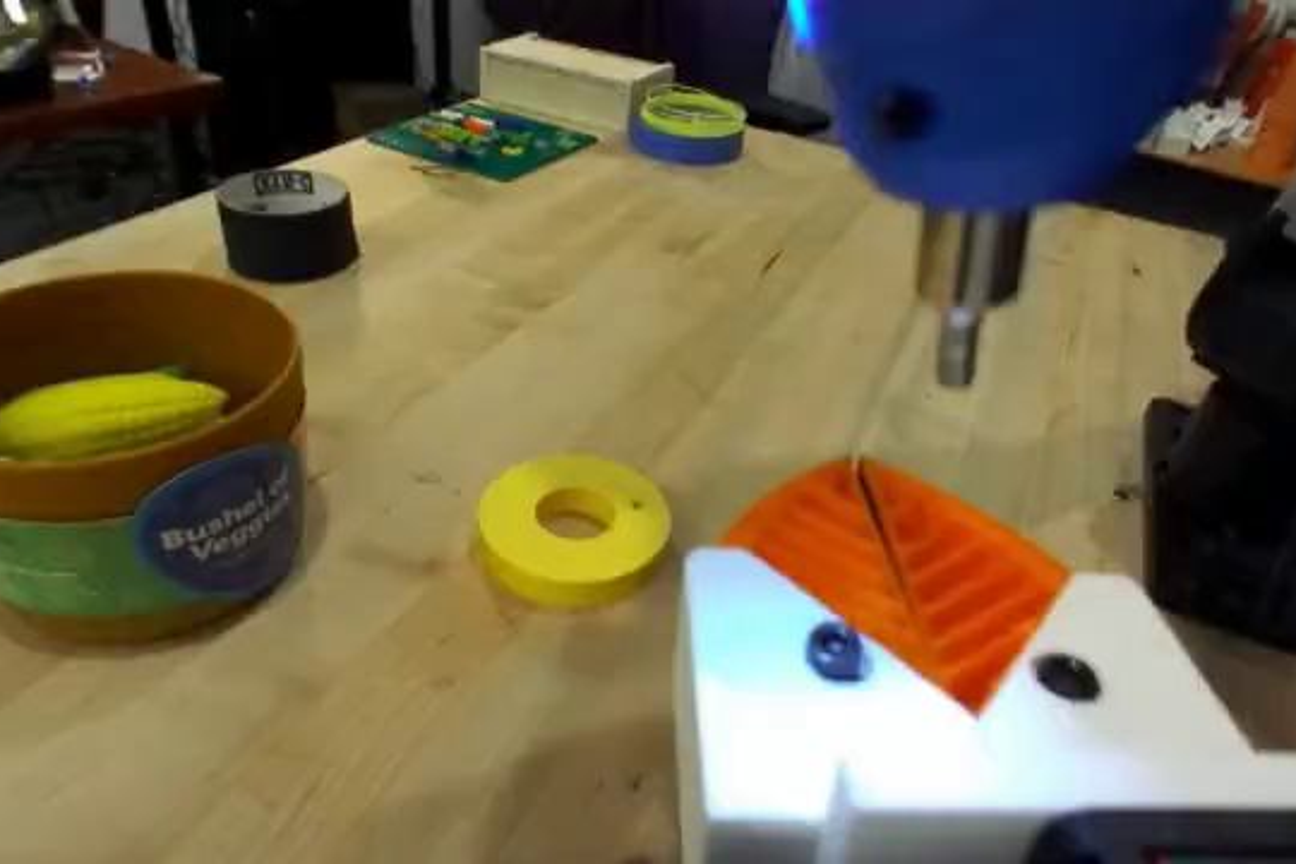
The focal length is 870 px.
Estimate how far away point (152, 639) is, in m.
0.34
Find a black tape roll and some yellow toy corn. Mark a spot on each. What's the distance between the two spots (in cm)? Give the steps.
Black tape roll: pixel (289, 222), depth ≈ 56.4 cm
Yellow toy corn: pixel (102, 414), depth ≈ 34.0 cm
Gap across the image ≈ 13.2 cm
Depth gap = 56.4 - 34.0 = 22.4 cm
Distance = sqrt(gap across the image^2 + depth gap^2) = sqrt(13.2^2 + 22.4^2) = 26.0 cm
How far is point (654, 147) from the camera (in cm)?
86.4
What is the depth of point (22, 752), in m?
0.30
